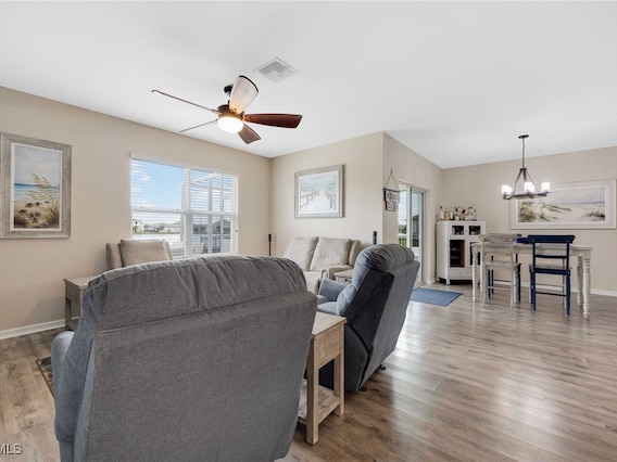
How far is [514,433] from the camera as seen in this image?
1755 mm

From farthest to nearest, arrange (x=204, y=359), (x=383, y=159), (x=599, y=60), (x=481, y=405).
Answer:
(x=383, y=159), (x=599, y=60), (x=481, y=405), (x=204, y=359)

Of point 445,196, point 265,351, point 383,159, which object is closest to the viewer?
point 265,351

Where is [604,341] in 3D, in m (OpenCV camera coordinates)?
(2.97, 1.11, 3.20)

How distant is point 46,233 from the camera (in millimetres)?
3182

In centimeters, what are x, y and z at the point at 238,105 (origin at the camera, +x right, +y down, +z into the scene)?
(-60, -107, 257)

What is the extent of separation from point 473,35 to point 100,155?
13.2 feet

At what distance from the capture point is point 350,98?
3.37 metres

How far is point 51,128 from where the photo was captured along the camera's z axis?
10.6ft

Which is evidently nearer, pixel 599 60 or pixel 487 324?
pixel 599 60

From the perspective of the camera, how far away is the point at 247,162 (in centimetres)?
551

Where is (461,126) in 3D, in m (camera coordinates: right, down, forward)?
(2.10, -1.45, 4.30)

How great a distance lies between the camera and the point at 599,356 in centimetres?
283

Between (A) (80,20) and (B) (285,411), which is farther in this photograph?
(A) (80,20)

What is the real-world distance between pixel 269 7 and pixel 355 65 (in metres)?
0.99

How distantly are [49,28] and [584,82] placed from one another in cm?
466

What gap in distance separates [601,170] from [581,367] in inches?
182

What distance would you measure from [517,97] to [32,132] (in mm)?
5219

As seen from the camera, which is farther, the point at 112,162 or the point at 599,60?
the point at 112,162

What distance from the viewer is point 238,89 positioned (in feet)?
7.73

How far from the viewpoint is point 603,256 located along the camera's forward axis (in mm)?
5518

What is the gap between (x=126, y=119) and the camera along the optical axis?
3.84 m

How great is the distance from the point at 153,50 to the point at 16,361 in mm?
2849
